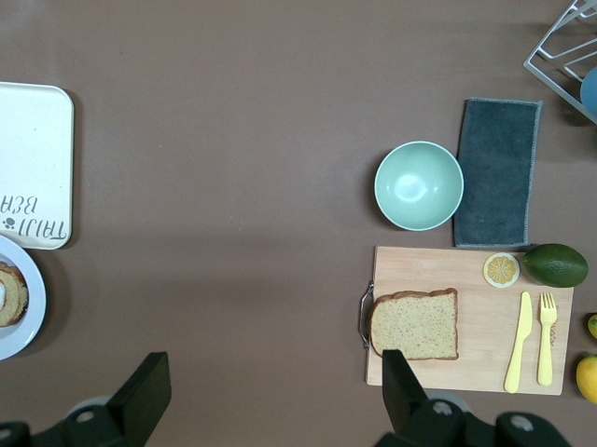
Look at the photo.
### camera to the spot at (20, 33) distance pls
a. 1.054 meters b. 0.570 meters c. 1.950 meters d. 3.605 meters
b. 0.570 meters

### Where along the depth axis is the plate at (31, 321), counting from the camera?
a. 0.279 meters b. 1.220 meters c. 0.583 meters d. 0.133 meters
c. 0.583 meters

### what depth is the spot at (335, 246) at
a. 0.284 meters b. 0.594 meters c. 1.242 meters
b. 0.594 meters

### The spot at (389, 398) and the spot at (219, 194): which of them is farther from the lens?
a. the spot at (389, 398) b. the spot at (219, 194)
b. the spot at (219, 194)

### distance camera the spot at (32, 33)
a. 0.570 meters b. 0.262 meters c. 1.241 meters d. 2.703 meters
a. 0.570 meters

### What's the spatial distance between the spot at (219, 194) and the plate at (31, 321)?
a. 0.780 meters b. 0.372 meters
b. 0.372 meters

